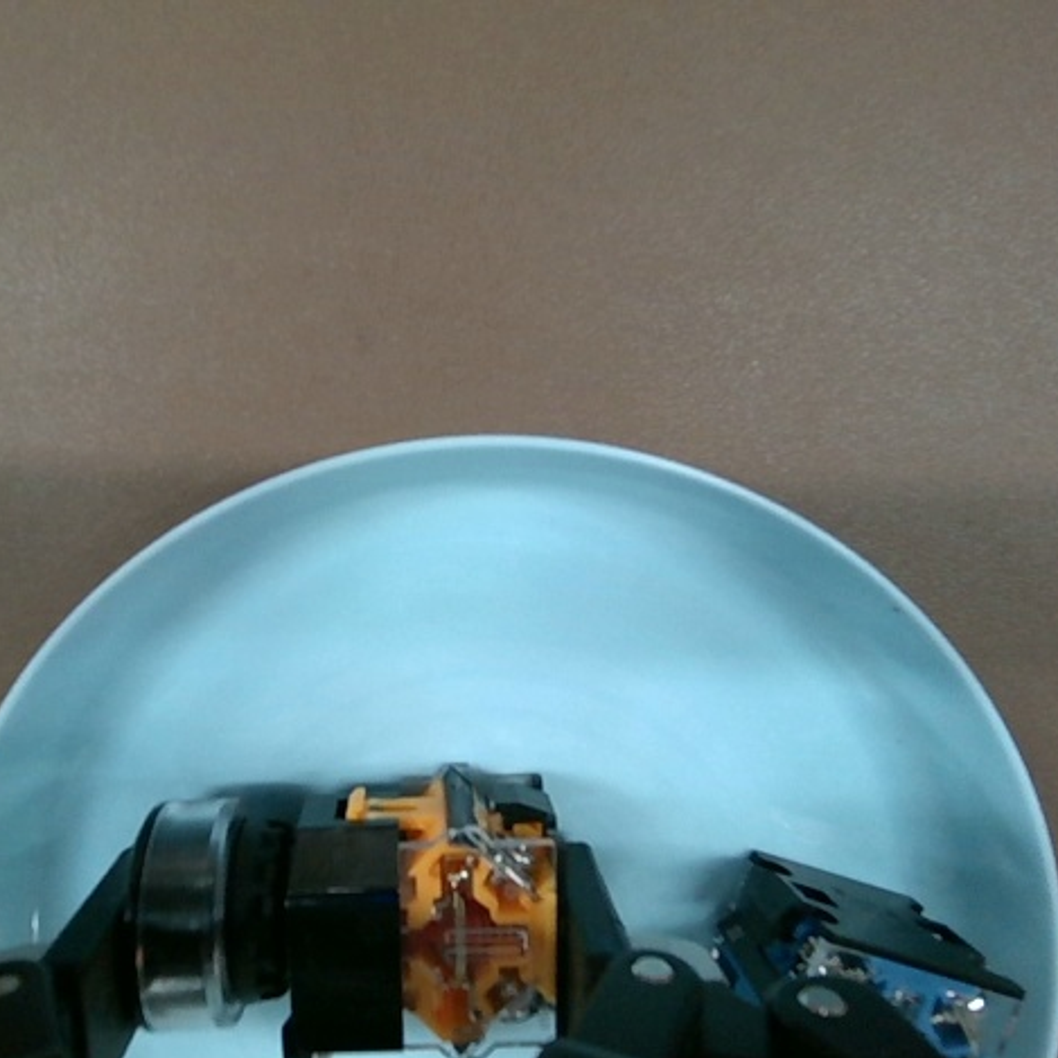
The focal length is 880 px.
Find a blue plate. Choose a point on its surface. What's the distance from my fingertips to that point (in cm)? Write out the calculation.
Where the fingertips would meet: pixel (358, 881), depth ≈ 16.4 cm
Blue plate: pixel (610, 621), depth ≈ 15.0 cm
Ahead = object depth - fingertip depth = 15.0 - 16.4 = -1.4 cm
Right of the fingertips ≈ 4.4 cm
Down from the fingertips ≈ -5.0 cm
Straight-line distance = √(ahead² + right² + down²) = √((-1.4)² + 4.4² + (-5.0)²) = 6.8 cm
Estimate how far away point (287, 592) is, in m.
0.151
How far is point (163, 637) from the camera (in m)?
0.148
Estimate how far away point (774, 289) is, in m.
0.145
